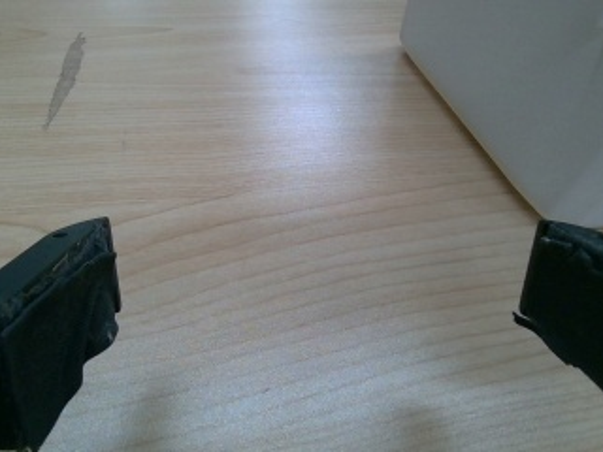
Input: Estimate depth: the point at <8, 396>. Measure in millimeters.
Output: ~53 mm
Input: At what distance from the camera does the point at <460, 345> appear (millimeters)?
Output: ~129 mm
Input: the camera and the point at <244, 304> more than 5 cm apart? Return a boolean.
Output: true
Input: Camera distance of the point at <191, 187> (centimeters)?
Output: ~16.1 cm
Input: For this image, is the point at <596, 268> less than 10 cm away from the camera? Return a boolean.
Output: true
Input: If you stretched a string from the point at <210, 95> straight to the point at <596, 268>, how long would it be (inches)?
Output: ~7.0 in
